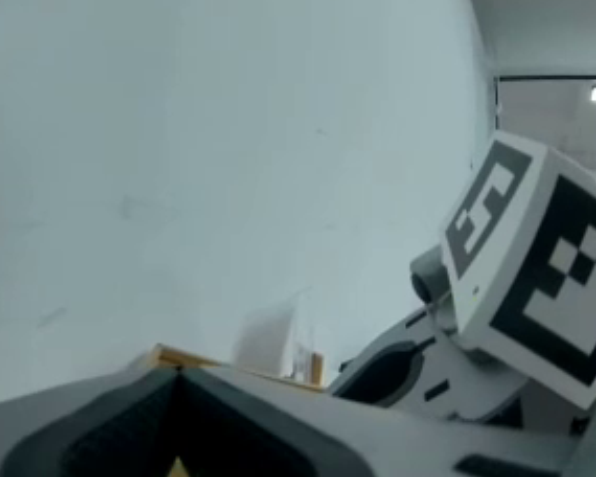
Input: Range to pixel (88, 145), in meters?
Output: Approximately 0.156m.
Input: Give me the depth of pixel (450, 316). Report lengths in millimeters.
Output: Approximately 160mm.
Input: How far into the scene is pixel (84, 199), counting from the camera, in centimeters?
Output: Approximately 15.9cm.
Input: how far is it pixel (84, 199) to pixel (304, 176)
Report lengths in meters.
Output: Approximately 0.236m.
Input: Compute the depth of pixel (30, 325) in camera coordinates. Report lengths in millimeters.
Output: Approximately 140mm.
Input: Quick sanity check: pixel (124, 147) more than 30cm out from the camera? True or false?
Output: False.
